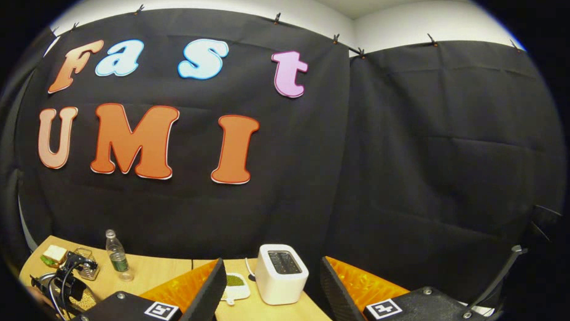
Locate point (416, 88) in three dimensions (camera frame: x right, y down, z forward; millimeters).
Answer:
(563, -356, 647)

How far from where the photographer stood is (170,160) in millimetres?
625

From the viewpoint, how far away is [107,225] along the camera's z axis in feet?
1.682

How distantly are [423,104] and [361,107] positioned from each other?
354mm

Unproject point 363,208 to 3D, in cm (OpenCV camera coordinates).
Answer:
(37.1, 24.6, 84.5)

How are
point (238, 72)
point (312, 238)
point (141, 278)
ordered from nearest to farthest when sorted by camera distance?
point (141, 278) < point (238, 72) < point (312, 238)

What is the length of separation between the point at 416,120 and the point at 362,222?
22.42 inches

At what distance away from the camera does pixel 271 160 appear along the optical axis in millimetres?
811

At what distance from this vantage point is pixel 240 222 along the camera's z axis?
78.5 cm

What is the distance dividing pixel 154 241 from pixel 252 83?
0.849 meters

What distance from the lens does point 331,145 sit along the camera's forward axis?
941mm

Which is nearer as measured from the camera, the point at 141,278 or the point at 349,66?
the point at 141,278

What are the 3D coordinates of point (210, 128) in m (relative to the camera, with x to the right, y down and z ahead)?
(-0.273, -0.136, 0.680)

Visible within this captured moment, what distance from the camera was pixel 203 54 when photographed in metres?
0.623

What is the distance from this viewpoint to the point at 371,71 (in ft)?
2.861

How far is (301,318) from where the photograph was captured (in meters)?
0.373

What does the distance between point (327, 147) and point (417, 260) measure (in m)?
0.708

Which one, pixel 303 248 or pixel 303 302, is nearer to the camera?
pixel 303 302

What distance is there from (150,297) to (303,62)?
39.80 inches

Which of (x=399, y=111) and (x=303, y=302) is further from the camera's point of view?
(x=399, y=111)

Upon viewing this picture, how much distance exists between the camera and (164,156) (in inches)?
24.15

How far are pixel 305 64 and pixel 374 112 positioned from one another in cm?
41.8

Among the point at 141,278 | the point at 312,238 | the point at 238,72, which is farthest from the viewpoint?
the point at 312,238
